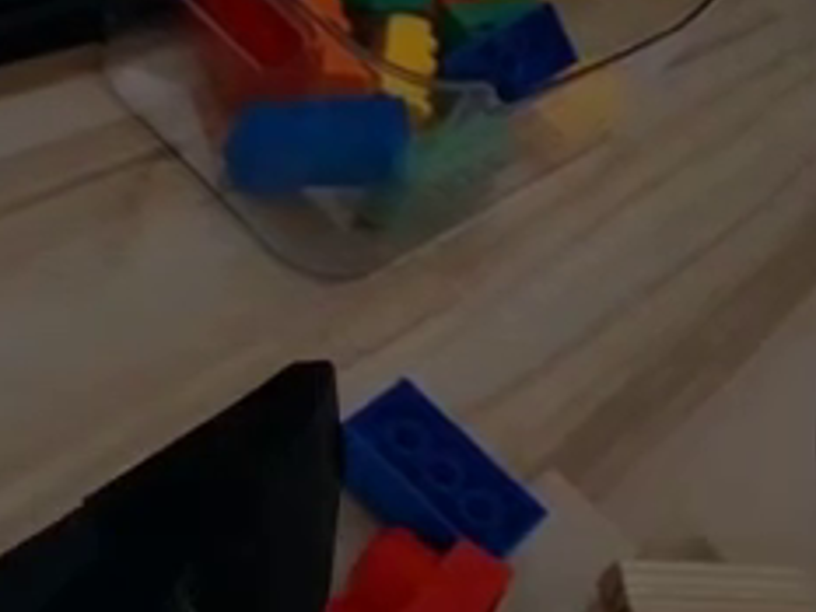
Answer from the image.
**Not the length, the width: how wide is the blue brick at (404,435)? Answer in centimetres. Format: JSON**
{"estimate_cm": 3.6}

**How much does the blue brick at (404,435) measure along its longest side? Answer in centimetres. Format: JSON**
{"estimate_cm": 6.5}

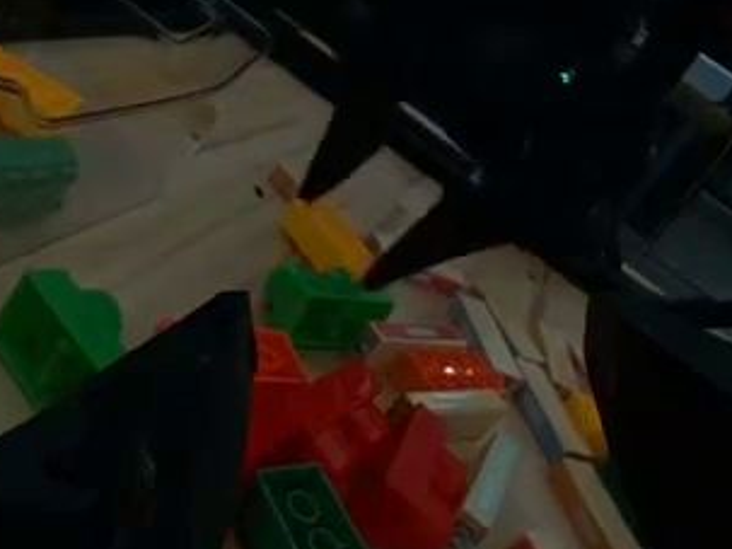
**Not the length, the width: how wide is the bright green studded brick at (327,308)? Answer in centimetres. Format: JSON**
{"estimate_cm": 4.2}

